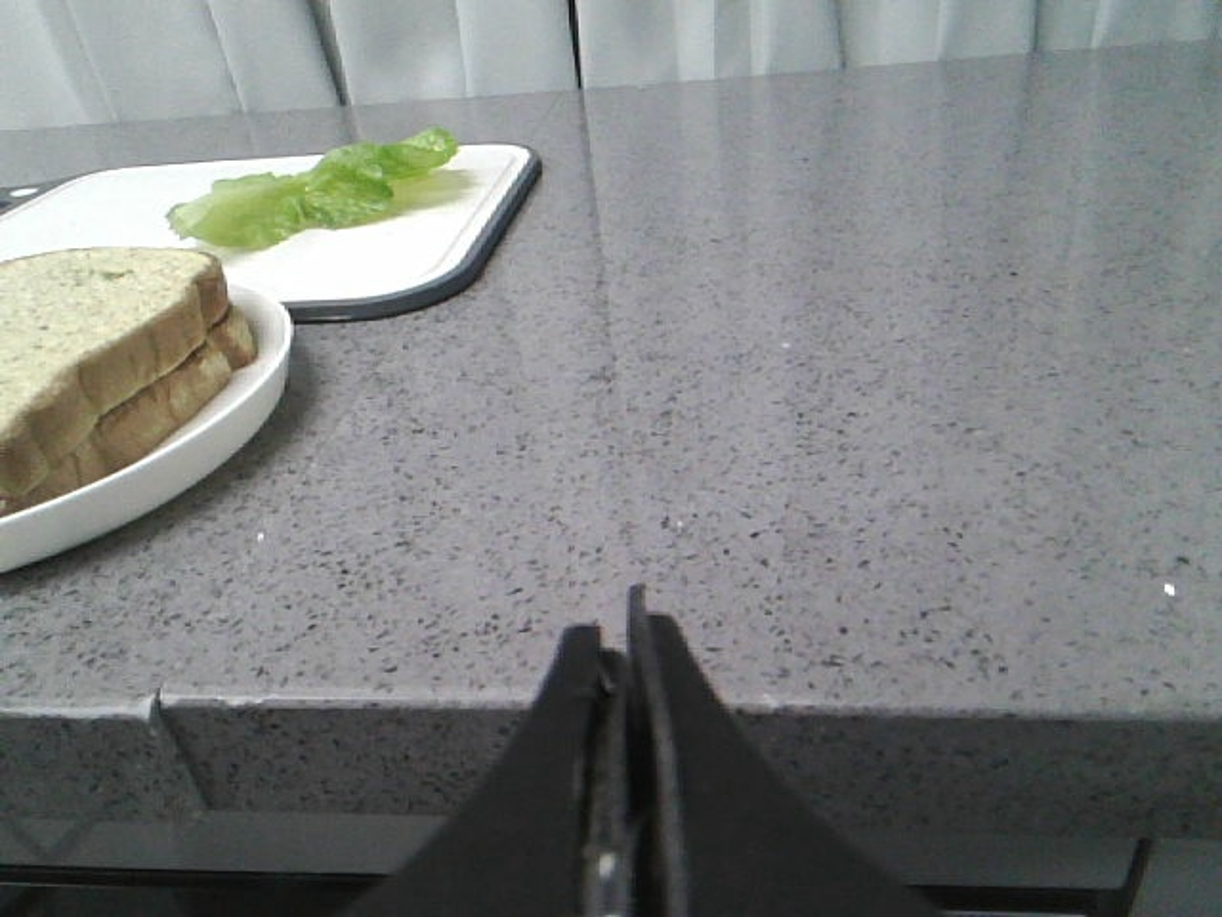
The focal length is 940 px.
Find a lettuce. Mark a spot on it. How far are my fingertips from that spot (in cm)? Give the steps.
Where the fingertips would meet: pixel (629, 694), depth ≈ 11.7 cm
Lettuce: pixel (252, 211), depth ≈ 45.8 cm
Ahead = object depth − fingertip depth = 45.8 − 11.7 = 34.1 cm
Right of the fingertips ≈ -17.4 cm
Down from the fingertips ≈ -14.1 cm
Straight-line distance = √(ahead² + right² + down²) = √(34.1² + (-17.4)² + (-14.1)²) = 40.8 cm
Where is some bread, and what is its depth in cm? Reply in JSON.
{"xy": [121, 339], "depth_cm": 28.6}
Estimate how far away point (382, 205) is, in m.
0.477
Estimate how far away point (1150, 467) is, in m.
0.250
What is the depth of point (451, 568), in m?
0.240
